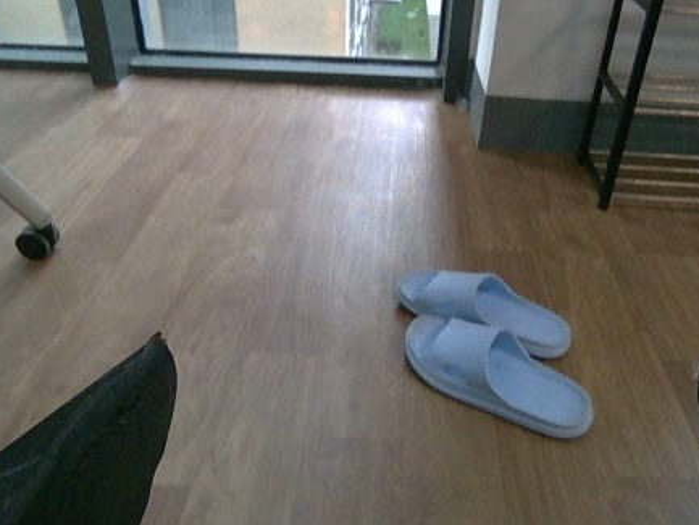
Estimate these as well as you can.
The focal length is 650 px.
Is the surface at x=468, y=217 less than 2ft out from the lens? (yes/no)
no
Am I right that the surface at x=118, y=172 is closer to the camera than the surface at x=255, y=454, or not? (yes/no)
no
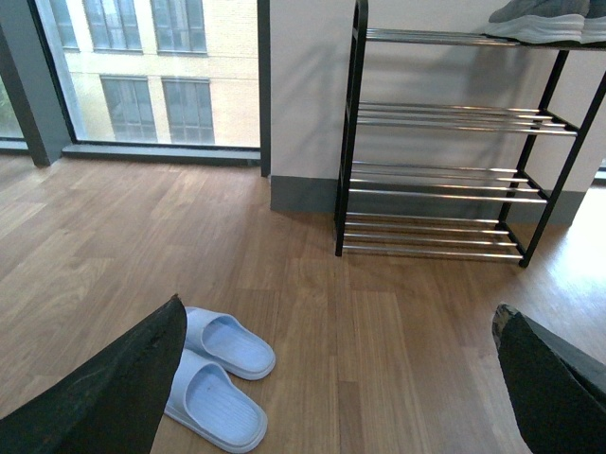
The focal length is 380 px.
Is the surface at x=80, y=390 less than 0.1ft out from the lens? (yes/no)
no
Am I right that the surface at x=136, y=127 is closer to the camera than the surface at x=126, y=370, or not? (yes/no)
no
